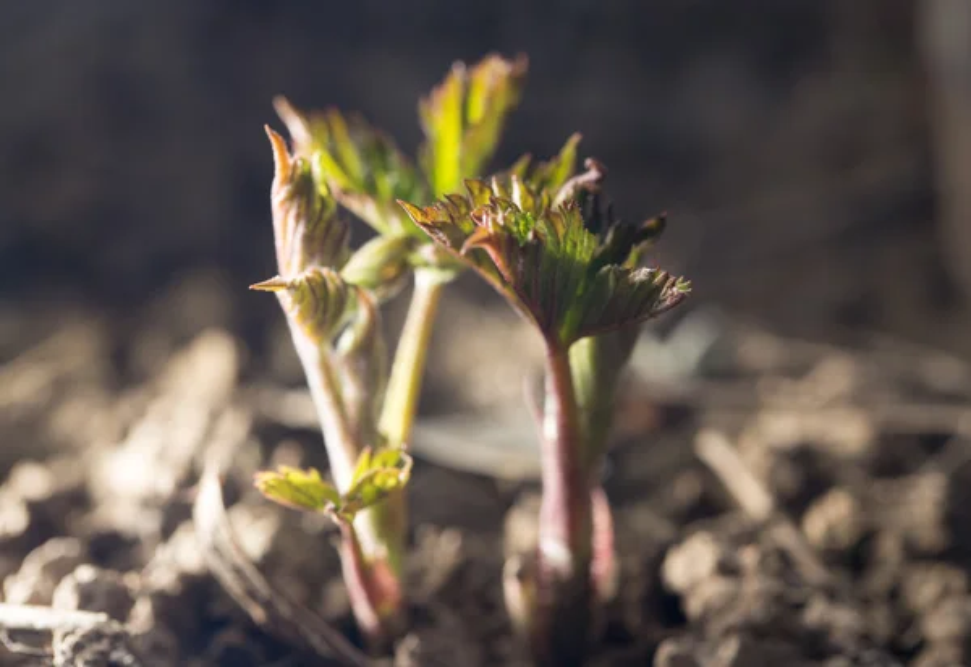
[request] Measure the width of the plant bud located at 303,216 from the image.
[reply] Approx. 0.011 m
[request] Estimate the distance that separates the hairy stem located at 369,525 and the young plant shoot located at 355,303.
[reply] Approx. 0.041 m
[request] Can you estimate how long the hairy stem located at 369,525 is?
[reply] Approx. 0.060 m
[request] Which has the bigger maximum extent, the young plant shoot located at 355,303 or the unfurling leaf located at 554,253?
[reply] The young plant shoot
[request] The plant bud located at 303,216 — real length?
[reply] Approx. 0.024 m
